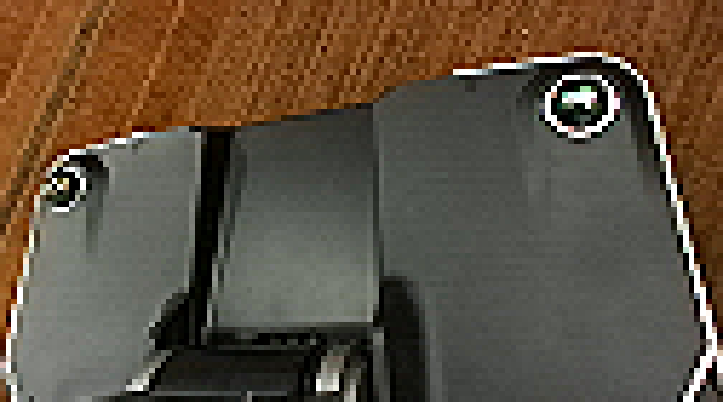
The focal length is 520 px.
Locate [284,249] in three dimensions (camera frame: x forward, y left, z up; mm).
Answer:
(499, 75, -47)

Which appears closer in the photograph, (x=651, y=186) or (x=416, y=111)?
(x=651, y=186)

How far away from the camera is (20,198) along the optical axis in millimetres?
962

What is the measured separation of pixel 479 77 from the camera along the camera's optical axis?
0.45 metres

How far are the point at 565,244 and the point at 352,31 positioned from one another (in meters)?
0.52

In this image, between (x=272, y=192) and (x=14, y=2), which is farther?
(x=14, y=2)

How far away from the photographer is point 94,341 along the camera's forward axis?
1.652 ft

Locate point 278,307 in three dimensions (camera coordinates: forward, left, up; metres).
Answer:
(0.478, 0.077, -0.098)

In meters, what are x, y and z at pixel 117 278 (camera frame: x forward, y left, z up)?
(0.516, 0.246, -0.078)

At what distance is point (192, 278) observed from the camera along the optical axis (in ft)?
1.63

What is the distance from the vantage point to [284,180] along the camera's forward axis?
20.36 inches

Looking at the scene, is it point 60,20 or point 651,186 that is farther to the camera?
point 60,20

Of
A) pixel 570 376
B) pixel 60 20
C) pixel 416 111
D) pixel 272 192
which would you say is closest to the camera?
pixel 570 376

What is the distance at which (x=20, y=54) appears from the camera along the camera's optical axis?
1.02m

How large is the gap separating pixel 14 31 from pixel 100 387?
2.908 ft

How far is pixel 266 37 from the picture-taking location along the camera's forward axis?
2.769 ft

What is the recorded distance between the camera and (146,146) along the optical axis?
1.795 feet

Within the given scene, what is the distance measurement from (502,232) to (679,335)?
0.14 meters

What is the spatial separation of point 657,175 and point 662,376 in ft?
0.48

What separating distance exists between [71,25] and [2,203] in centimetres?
37.1

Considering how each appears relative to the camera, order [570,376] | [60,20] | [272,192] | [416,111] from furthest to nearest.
1. [60,20]
2. [272,192]
3. [416,111]
4. [570,376]

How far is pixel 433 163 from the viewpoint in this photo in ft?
1.43

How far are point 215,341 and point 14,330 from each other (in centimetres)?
22.8
